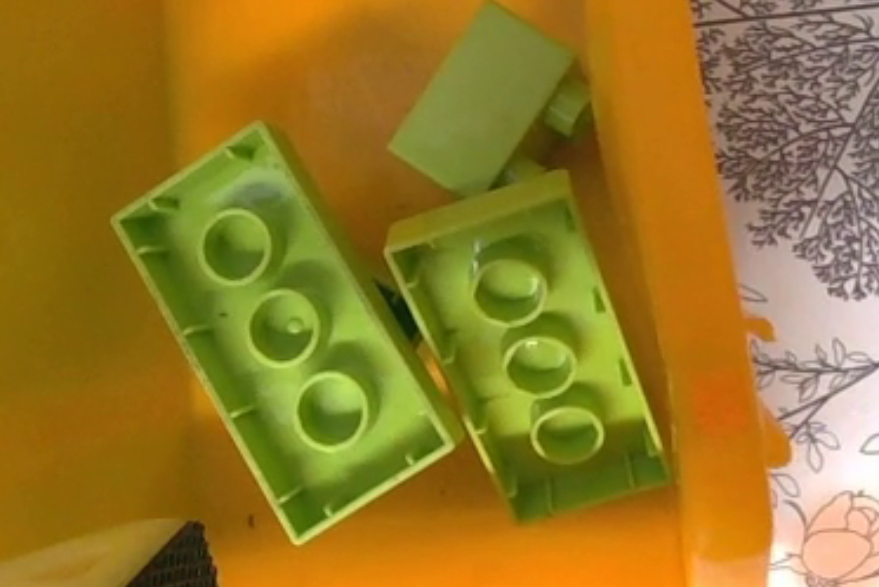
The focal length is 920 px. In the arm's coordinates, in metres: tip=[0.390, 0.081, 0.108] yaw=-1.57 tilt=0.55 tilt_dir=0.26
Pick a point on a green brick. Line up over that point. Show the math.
Green brick: pixel (505, 90)
Where the gripper would land: (623, 438)
Gap right in the image ≈ -0.017 m
Gap up in the image ≈ 0.061 m
Image right, in the arm's axes = (cos(yaw), sin(yaw)) = (cos(-1.57), sin(-1.57)) = (0.001, -1.000)
Image up, in the arm's axes = (-sin(yaw), cos(yaw)) = (1.000, 0.001)
Move = gap right · image right + gap up · image up = -0.017 · (0.001, -1.000) + 0.061 · (1.000, 0.001) = (0.061, 0.017) m
New position = tip + move = (0.390, 0.081) + (0.061, 0.017) = (0.451, 0.098) m
Length of the move = √(0.061² + 0.017²) = 0.063 m
Lined up already (within 0.02 m)? 0.063 ≥ 0.02, so no
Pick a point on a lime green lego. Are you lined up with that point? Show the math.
Lime green lego: pixel (326, 401)
Where the gripper would land: (623, 438)
Gap right in the image ≈ -0.047 m
Gap up in the image ≈ 0.010 m
Image right, in the arm's axes = (cos(yaw), sin(yaw)) = (cos(-1.57), sin(-1.57)) = (0.001, -1.000)
Image up, in the arm's axes = (-sin(yaw), cos(yaw)) = (1.000, 0.001)
Move = gap right · image right + gap up · image up = -0.047 · (0.001, -1.000) + 0.010 · (1.000, 0.001) = (0.010, 0.047) m
New position = tip + move = (0.390, 0.081) + (0.010, 0.047) = (0.400, 0.128) m
Length of the move = √(0.010² + 0.047²) = 0.048 m
Lined up (within 0.02 m)? 0.048 ≥ 0.02, so no
